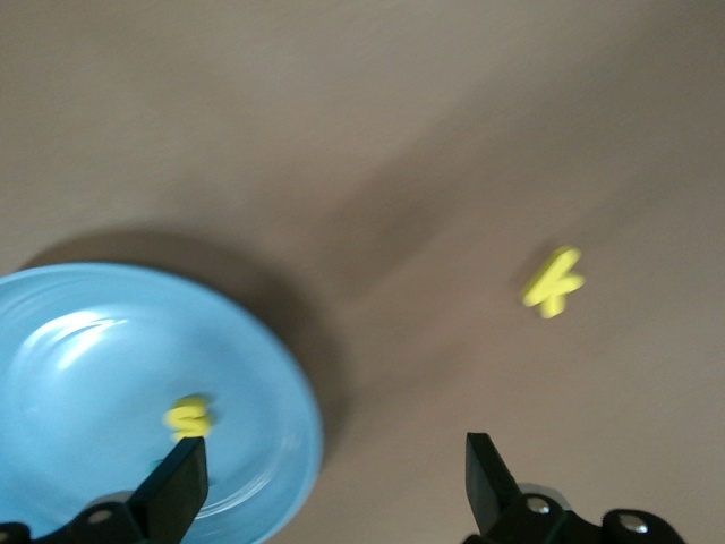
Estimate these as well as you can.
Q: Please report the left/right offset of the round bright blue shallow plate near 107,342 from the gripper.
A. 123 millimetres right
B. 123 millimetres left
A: B. 123 millimetres left
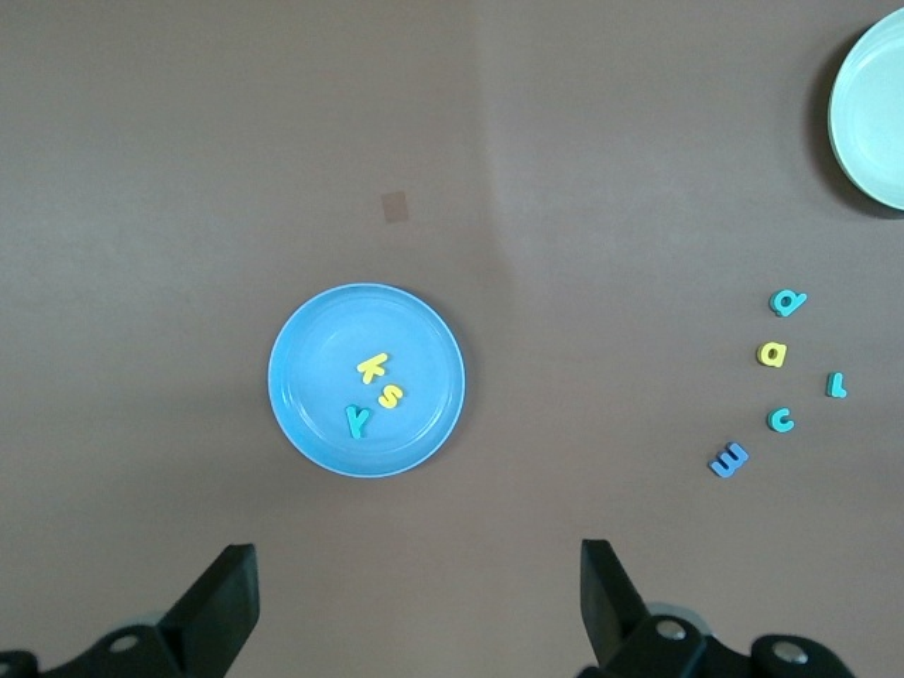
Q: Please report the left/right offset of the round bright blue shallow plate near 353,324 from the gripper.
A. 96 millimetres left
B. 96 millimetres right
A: A. 96 millimetres left
